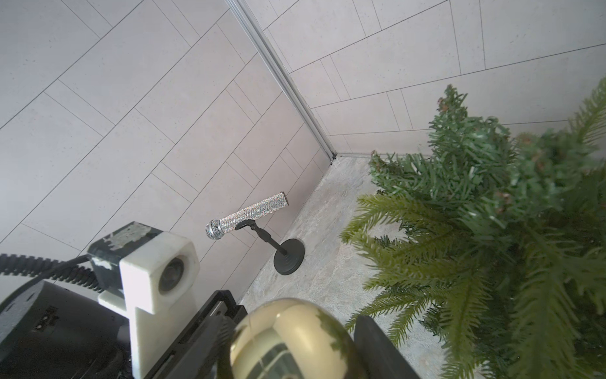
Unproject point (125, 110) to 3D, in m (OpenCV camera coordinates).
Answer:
(-0.433, -0.179, 0.520)

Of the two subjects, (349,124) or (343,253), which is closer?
(343,253)

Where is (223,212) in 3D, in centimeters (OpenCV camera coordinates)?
(-26.2, 7.3, 70.4)

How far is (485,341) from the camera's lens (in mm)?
180

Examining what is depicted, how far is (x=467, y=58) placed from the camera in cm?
43.3

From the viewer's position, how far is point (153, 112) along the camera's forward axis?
554mm

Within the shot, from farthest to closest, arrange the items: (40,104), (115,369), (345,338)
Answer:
(40,104)
(115,369)
(345,338)

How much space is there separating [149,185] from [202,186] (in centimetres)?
13.7

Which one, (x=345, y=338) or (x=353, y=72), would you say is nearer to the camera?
(x=345, y=338)

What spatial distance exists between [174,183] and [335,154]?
605 mm

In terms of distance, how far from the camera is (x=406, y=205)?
0.165m

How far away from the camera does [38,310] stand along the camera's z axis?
5.30 inches

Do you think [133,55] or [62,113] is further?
[133,55]

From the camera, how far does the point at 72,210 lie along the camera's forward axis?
485mm

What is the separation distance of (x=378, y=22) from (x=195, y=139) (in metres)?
0.520

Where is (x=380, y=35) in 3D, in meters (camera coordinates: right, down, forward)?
(0.161, -0.301, 0.488)

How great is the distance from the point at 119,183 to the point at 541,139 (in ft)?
2.338

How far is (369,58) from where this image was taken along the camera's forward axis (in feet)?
1.768

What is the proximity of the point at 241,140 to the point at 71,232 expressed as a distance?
479 millimetres

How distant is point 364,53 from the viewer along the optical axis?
53.6cm

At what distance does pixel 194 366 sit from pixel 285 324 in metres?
0.032

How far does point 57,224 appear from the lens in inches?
18.57

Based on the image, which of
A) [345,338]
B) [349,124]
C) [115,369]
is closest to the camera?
[345,338]
